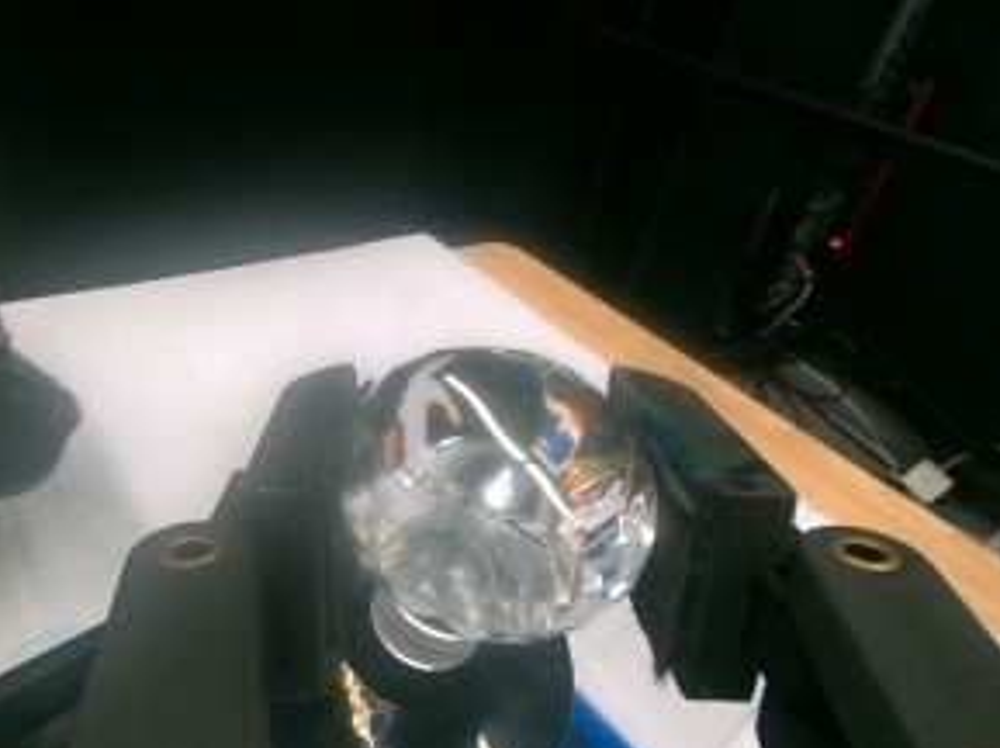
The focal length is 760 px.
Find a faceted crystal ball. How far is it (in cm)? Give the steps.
Position in the image: (500, 576)
Endpoints: (343, 502), (651, 485)
Size in pixels = sqrt((651 - 343)^2 + (502 - 485)^2) = 308 px
Physical size: about 3.5 cm
Depth = focal length * physical size / size in pixels = 760 * 3.5 / 308 = 8.6 cm
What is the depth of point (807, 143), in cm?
170.5
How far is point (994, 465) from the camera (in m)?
1.570
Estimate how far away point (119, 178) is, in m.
0.881
